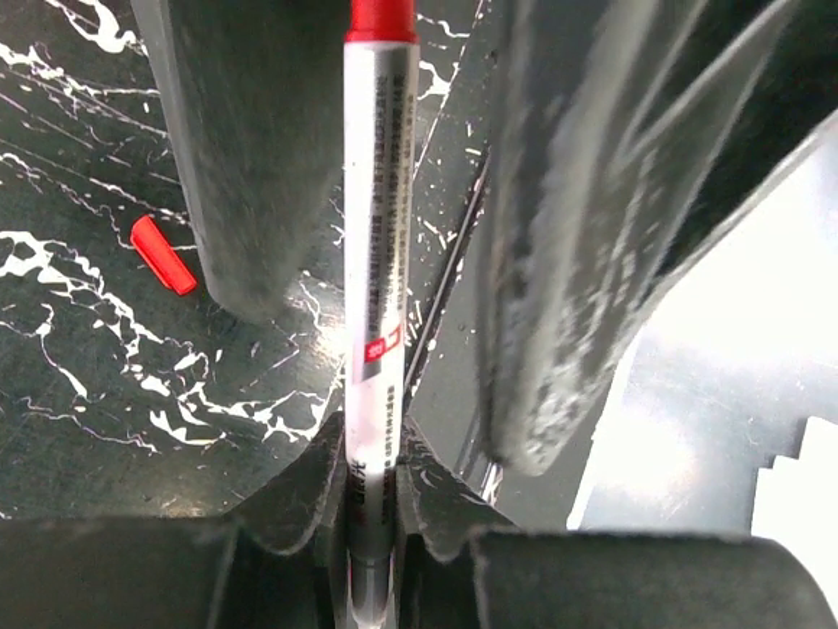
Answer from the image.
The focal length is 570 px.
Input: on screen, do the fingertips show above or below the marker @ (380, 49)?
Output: below
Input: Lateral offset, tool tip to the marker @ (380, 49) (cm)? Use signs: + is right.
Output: 0.2
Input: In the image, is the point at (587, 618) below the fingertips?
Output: yes
